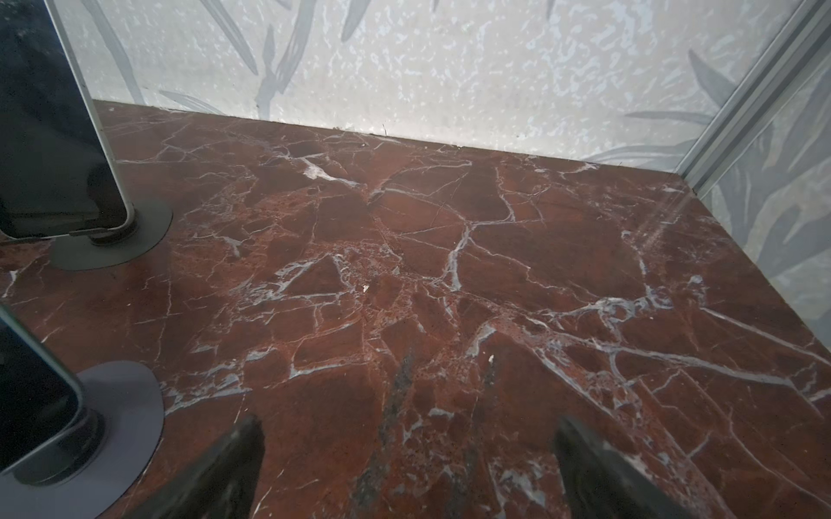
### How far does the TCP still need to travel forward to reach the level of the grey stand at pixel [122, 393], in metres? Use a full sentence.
The grey stand at pixel [122, 393] lies ahead of the gripper tips, along the gripper axis, by 0.059 metres.

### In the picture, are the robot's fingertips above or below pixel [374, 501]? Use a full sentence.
The robot's fingertips appear above pixel [374, 501] in the picture.

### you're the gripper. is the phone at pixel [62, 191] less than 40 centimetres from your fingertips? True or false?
true

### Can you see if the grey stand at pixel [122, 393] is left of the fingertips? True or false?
true

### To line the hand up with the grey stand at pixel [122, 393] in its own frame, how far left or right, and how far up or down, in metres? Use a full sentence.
To center the grey stand at pixel [122, 393] on the tool axis, the gripper moves 0.161 metres left and 0.052 metres down.

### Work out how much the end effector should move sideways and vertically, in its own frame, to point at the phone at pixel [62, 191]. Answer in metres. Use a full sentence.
The sideways and vertical offset from the gripper's axis to the phone at pixel [62, 191] is 0.221 metres left and 0.040 metres up.

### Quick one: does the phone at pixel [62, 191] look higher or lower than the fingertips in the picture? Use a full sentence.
The phone at pixel [62, 191] is higher in the picture.

